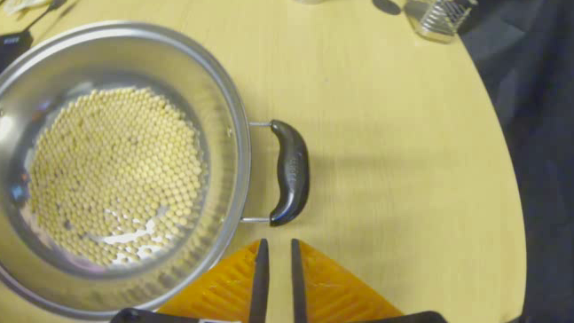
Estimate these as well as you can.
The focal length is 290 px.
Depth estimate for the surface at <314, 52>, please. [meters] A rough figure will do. 0.32 meters
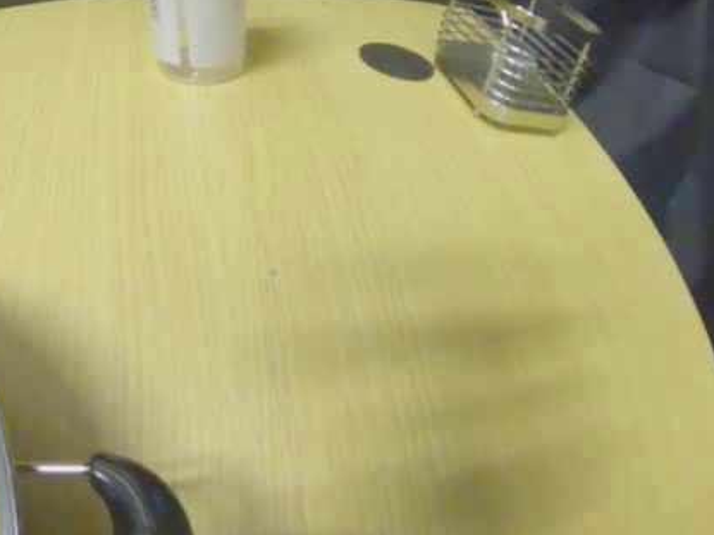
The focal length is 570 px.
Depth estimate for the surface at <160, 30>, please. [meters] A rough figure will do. 0.30 meters
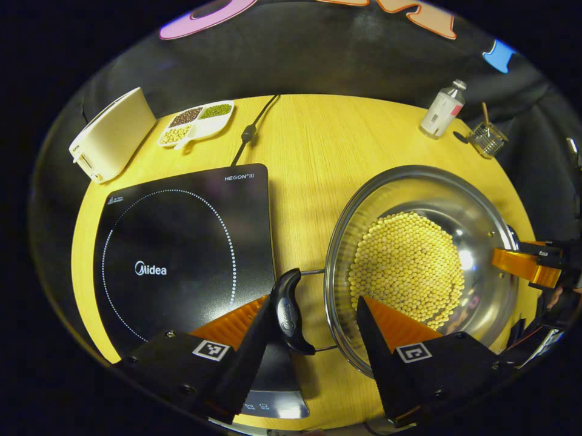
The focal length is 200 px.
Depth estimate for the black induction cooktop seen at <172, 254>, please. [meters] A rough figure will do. 0.15 meters
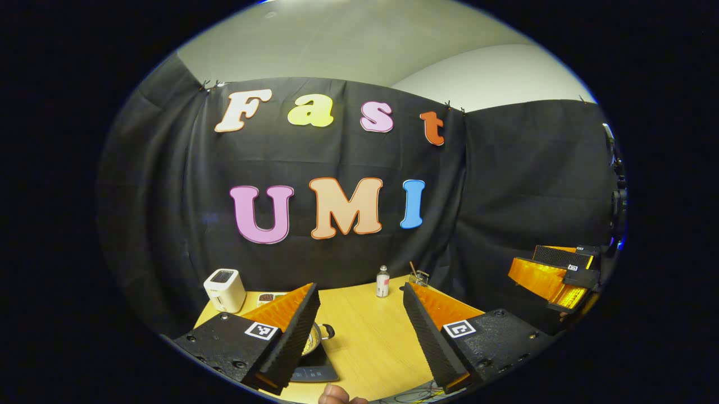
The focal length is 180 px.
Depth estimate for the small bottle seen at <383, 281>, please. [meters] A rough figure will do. 0.74 meters
